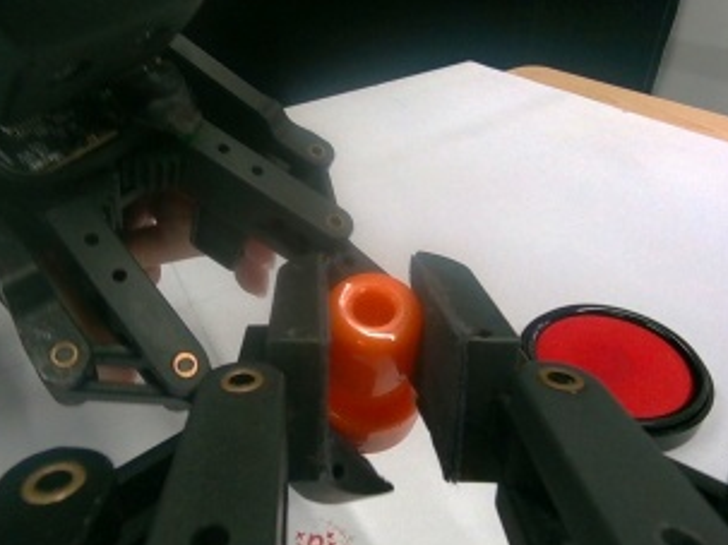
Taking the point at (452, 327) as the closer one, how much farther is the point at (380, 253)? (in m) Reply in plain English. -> From the viewpoint, the point at (380, 253) is farther than the point at (452, 327) by approximately 0.231 metres.
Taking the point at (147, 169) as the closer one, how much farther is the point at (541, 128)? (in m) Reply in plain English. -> From the viewpoint, the point at (541, 128) is farther than the point at (147, 169) by approximately 0.303 metres.
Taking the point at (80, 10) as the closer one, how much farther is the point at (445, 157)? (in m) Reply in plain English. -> From the viewpoint, the point at (445, 157) is farther than the point at (80, 10) by approximately 0.301 metres.
